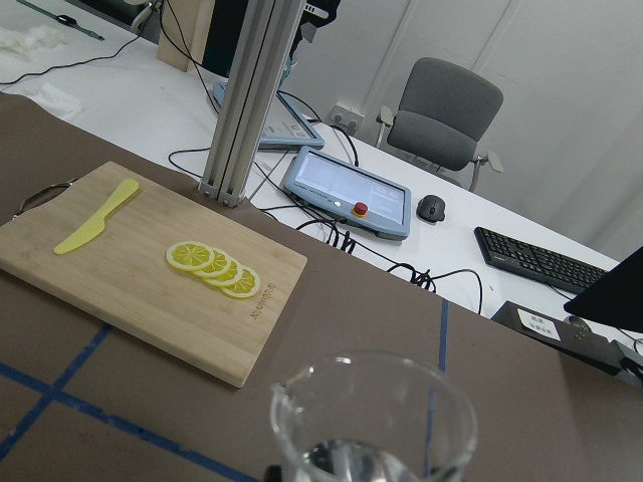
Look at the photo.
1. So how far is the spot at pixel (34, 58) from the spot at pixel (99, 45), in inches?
about 8.3 inches
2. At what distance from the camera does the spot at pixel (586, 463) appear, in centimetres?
about 60.7 centimetres
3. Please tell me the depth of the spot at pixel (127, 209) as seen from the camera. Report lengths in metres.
about 0.625 metres
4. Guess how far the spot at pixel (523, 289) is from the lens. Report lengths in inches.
about 42.5 inches
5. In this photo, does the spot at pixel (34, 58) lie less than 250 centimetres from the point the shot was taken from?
yes
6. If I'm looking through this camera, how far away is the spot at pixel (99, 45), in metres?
about 1.237 metres
